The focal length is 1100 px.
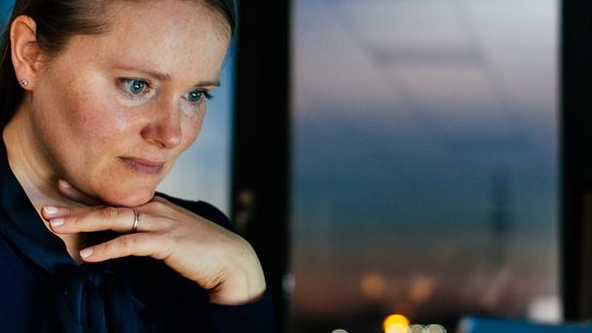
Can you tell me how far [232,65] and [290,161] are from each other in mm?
269

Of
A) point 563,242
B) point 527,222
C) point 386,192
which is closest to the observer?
point 563,242

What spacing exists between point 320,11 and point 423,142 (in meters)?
0.99

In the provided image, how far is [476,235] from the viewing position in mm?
4941

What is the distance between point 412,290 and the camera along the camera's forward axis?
15.4 feet

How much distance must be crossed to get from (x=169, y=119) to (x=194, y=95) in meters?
0.06

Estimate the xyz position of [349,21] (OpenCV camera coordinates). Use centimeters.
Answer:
(21, -57, 435)

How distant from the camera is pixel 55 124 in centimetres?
108

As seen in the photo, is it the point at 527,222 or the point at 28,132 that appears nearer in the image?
the point at 28,132

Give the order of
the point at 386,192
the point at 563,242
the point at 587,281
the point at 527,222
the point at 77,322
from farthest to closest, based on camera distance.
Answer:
the point at 386,192
the point at 527,222
the point at 563,242
the point at 587,281
the point at 77,322

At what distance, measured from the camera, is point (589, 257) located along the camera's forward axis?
1761 millimetres

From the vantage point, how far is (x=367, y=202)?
504 centimetres

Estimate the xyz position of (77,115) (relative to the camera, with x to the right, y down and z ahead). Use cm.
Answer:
(-21, -5, 106)

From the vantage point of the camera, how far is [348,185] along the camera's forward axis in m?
5.03

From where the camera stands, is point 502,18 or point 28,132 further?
point 502,18

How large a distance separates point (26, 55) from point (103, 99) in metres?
0.12

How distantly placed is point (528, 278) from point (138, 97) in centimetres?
335

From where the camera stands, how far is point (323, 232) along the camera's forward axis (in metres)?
4.85

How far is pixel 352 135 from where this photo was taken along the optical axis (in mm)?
4936

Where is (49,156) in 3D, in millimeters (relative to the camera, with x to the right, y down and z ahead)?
(-248, -10, 1111)

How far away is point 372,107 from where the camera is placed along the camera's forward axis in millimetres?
4912

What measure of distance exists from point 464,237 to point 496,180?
44 cm

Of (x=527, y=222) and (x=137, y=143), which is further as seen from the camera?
(x=527, y=222)
